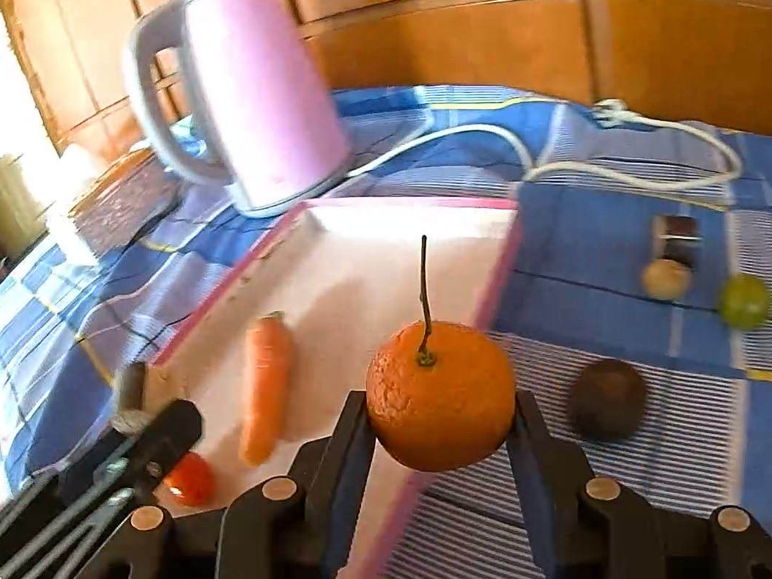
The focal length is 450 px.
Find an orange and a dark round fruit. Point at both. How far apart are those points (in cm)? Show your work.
Orange: at (439, 417), depth ≈ 9.9 cm
Dark round fruit: at (605, 400), depth ≈ 18.4 cm
Offset across the image ≈ 7.6 cm
Depth offset = 18.4 - 9.9 = 8.5 cm
Distance = sqrt(offset across the image^2 + depth offset^2) = sqrt(7.6^2 + 8.5^2) = 11.4 cm
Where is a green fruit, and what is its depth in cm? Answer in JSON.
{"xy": [743, 304], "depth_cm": 20.7}
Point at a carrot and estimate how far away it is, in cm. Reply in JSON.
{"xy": [267, 341], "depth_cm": 23.8}
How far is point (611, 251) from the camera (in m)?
0.284
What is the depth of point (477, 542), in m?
0.162
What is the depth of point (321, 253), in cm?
34.5
